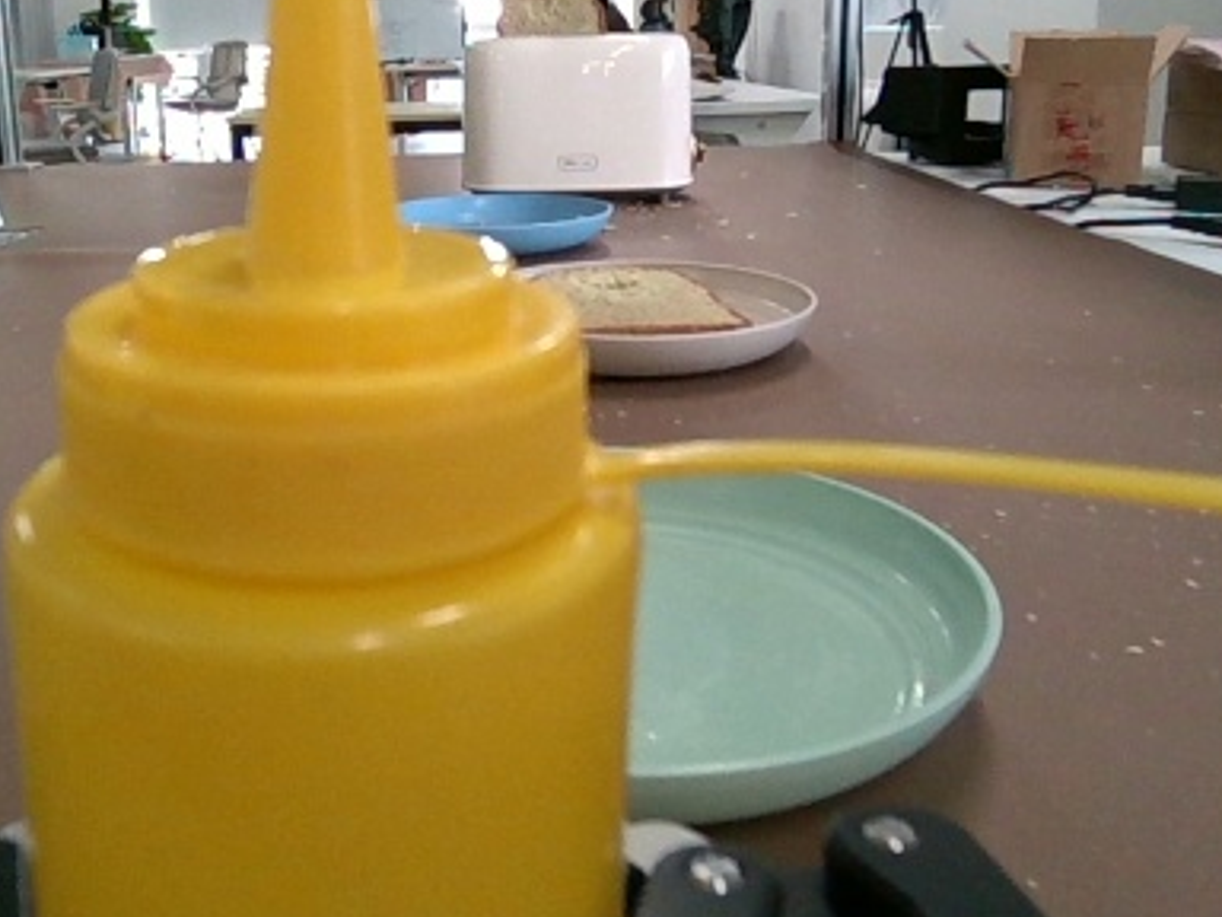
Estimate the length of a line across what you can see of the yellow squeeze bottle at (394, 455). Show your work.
Real span ≈ 3.8 cm
Endpoints: (55, 455), (596, 455)
Span in pixels = 596 - 55 = 541 px
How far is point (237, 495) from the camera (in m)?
0.077
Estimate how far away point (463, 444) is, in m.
0.079
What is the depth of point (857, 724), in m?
0.287
